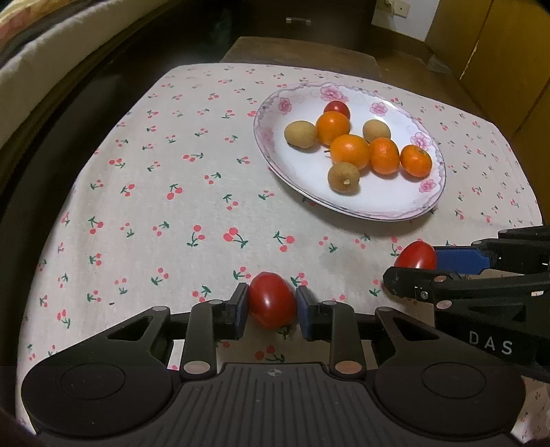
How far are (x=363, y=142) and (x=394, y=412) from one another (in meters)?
0.20

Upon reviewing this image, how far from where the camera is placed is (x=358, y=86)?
307 mm

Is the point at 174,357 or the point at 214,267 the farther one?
the point at 214,267

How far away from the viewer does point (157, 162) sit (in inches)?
8.62

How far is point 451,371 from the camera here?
0.160 feet

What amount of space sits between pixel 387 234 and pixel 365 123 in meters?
0.12

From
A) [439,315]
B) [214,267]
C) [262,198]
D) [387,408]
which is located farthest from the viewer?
[262,198]

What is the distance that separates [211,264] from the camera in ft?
0.59

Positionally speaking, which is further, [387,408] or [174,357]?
[174,357]

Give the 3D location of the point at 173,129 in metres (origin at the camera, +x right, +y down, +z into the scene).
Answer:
(-0.108, -0.109, 0.244)

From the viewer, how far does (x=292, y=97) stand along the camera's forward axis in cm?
24.4

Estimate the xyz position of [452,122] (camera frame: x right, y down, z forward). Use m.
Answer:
(0.270, -0.166, 0.295)

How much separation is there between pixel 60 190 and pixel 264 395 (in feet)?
0.91

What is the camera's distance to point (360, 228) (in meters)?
0.20

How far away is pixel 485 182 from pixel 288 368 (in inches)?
13.41

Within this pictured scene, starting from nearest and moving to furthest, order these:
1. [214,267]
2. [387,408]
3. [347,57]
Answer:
[387,408] < [214,267] < [347,57]

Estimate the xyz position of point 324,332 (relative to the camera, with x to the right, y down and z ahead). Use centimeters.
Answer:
(2.1, 4.2, 10.2)

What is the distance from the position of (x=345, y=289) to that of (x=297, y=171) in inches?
4.09

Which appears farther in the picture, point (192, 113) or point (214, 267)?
point (192, 113)

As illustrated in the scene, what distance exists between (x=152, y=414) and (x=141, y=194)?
0.645ft

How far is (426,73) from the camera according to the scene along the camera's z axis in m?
0.95

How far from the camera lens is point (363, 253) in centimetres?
19.2

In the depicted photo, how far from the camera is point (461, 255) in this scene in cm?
13.5
